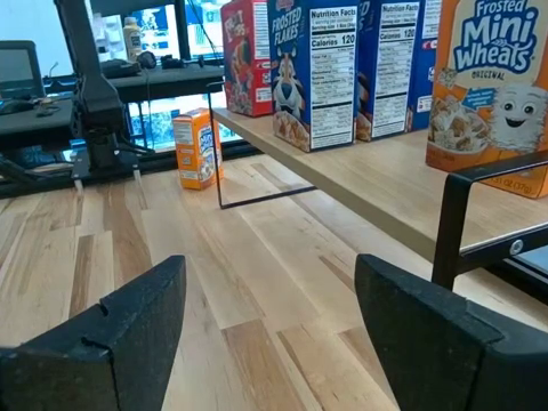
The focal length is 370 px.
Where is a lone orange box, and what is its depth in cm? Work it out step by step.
Pixel: (196, 148)
Opposite edges: (193, 109), (201, 190)
Size in pixels = √((201 − 193)² + (190 − 109)²) = 81 px
Actual size ≈ 13.4 cm
Distance = focal length × actual size / size in pixels = 370 × 13.4 / 81 = 61.2 cm
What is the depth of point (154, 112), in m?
1.137
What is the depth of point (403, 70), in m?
0.290
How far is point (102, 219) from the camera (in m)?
0.556
